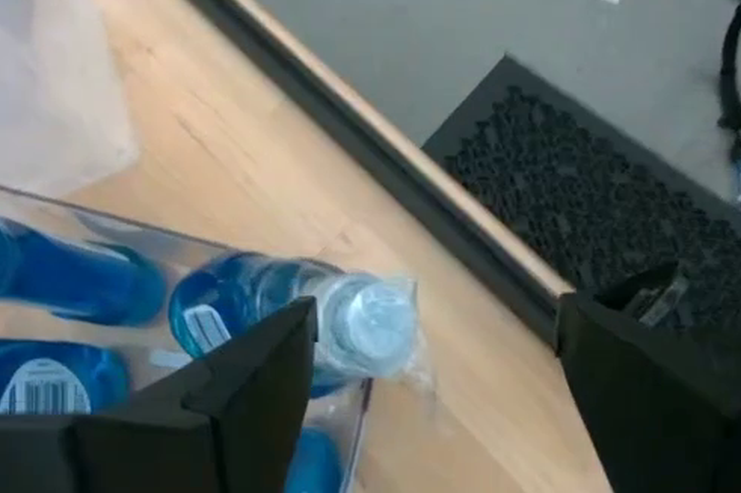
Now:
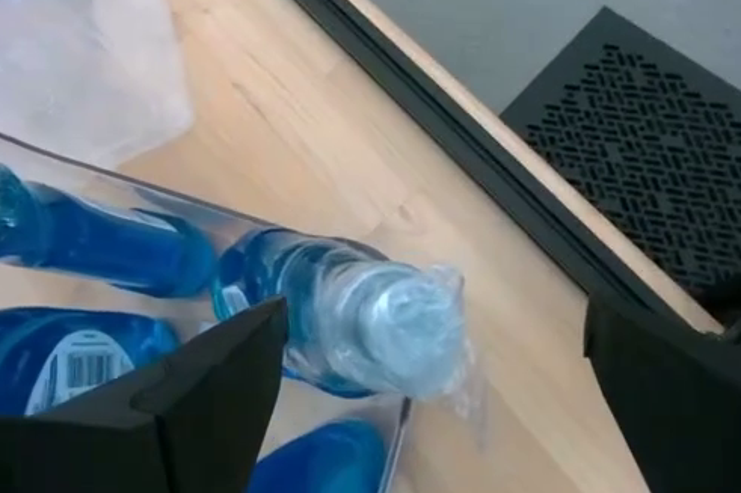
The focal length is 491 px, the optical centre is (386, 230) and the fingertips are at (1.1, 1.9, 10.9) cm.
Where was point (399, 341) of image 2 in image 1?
[371, 330]
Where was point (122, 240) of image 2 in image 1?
[82, 270]
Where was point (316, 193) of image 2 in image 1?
[262, 222]
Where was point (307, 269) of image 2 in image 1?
[283, 283]
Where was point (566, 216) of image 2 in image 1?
[487, 237]
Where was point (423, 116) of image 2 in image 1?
[357, 151]
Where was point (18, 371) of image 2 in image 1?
out of view
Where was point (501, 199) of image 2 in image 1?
[430, 225]
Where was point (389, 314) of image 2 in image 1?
[364, 310]
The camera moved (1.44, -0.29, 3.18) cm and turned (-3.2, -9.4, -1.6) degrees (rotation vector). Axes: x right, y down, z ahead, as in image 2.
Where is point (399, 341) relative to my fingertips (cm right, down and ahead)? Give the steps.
Match in image 1: (371, 330)
Lens distortion: small
Without the rotation = (371, 330) rotated by (3.2, 9.4, 1.6) degrees = (449, 303)
Shift in x = 449 - 399 = 50 px
Pixels from centre = 449 - 386 = 63 px
Depth = (focal length × move right - pixels from centre × move ahead) / shift = (491 × 1.44 - 63 × 3.18) / 50 = (707.04 - 200.34) / 50 = 506.7 / 50 = 10.1 cm
Right of the camera = (x - centre x) × depth / focal length = (399 - 386) × 10.1 / 491 = 0.3 cm
Down from the camera = (y - centre y) × depth / focal length = (341 - 230) × 10.1 / 491 = 2.3 cm
From the fingertips = (right, down, depth) - fingertips = (0.3, 2.3, 10.1) - (1.1, 1.9, 10.9) = (-0.8, 0.4, -0.8) cm
Between the fingers? yes
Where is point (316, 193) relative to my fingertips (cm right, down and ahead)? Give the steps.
Match in image 1: (262, 222)
Lens distortion: small
Without the rotation = (262, 222) rotated by (3.2, 9.4, 1.6) degrees = (345, 193)
Shift in x = 345 - 316 = 29 px
Pixels from centre = 345 - 386 = -41 px
Depth = (focal length × move right - pixels from centre × move ahead) / shift = (491 × 1.44 - (-41) × 3.18) / 29 = (707.04 - (-130.38)) / 29 = 837.42 / 29 = 28.9 cm
Right of the camera = (x - centre x) × depth / focal length = (316 - 386) × 28.9 / 491 = -4.1 cm
Down from the camera = (y - centre y) × depth / focal length = (193 - 230) × 28.9 / 491 = -2.2 cm
From the fingertips = (right, down, depth) - fingertips = (-4.1, -2.2, 28.9) - (1.1, 1.9, 10.9) = (-5.2, -4.1, 18.0) cm
Between the fingers? no
